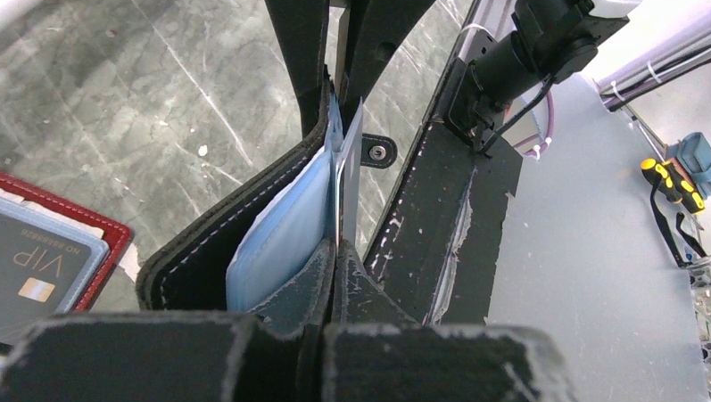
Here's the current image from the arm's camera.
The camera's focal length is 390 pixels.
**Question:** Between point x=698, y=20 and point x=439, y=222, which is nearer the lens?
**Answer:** point x=439, y=222

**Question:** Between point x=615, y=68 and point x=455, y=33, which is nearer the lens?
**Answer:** point x=455, y=33

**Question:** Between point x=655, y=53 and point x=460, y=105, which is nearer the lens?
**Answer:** point x=460, y=105

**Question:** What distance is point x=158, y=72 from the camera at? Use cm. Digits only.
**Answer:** 25.4

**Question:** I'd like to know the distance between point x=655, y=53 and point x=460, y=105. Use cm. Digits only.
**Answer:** 43.4

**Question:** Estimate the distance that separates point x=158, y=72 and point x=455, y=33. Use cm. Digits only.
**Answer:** 36.5

